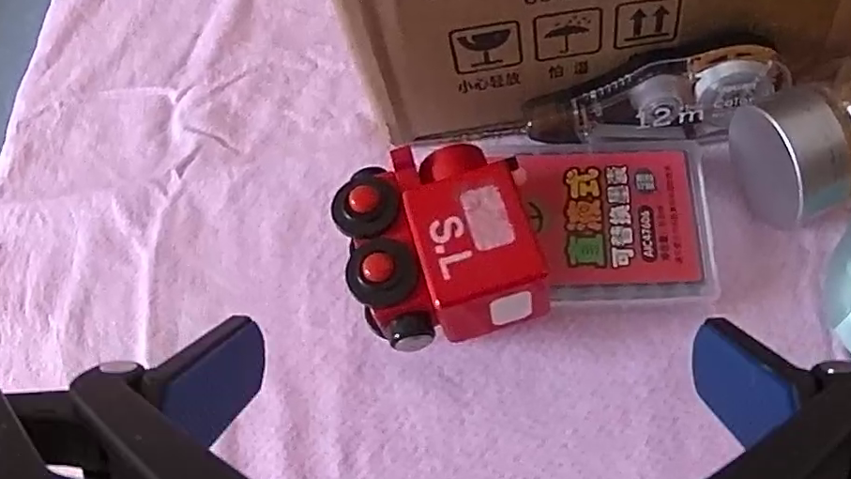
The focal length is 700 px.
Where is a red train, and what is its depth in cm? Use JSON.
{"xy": [442, 234], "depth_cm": 17.5}
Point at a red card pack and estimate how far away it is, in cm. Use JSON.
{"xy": [619, 217], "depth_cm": 20.4}
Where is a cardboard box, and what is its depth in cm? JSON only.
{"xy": [452, 38], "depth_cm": 19.5}
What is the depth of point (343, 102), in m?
0.252
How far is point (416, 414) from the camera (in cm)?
18.6
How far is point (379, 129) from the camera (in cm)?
24.3
